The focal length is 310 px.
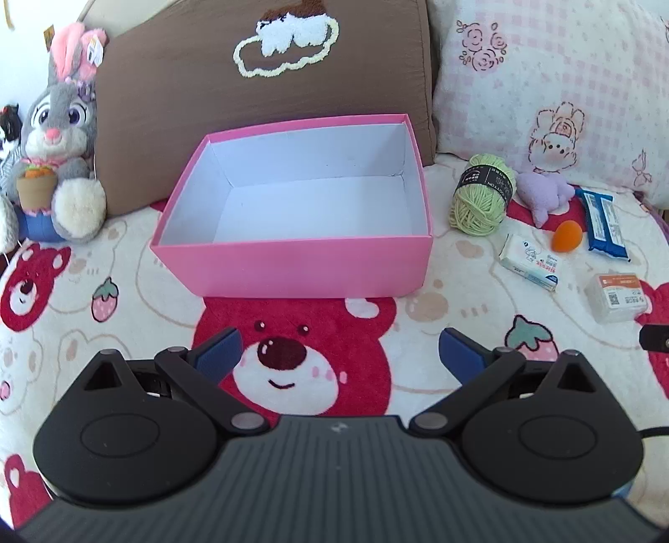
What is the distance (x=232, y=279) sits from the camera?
0.332 meters

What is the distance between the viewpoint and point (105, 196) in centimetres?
46.4

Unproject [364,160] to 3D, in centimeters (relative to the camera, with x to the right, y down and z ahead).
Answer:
(4.0, -14.1, 43.7)

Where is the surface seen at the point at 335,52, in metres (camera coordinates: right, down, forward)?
(-0.002, -0.265, 0.340)

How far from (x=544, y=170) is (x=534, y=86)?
14.8cm

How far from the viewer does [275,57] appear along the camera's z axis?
353 mm

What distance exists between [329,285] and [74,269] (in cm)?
49.2

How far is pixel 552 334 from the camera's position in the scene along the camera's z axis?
0.937ft

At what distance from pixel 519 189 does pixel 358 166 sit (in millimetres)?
247

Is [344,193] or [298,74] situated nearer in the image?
[298,74]

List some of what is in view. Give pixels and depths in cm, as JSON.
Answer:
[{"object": "pink box", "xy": [292, 267], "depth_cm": 30.5}]

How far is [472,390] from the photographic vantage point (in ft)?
0.227

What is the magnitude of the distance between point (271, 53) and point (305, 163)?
6.75 inches

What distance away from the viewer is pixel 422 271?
0.987ft

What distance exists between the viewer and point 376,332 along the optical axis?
326 millimetres

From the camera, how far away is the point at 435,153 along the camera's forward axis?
48.9 centimetres

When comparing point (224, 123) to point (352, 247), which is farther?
point (224, 123)

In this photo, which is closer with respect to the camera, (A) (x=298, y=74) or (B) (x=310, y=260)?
(B) (x=310, y=260)
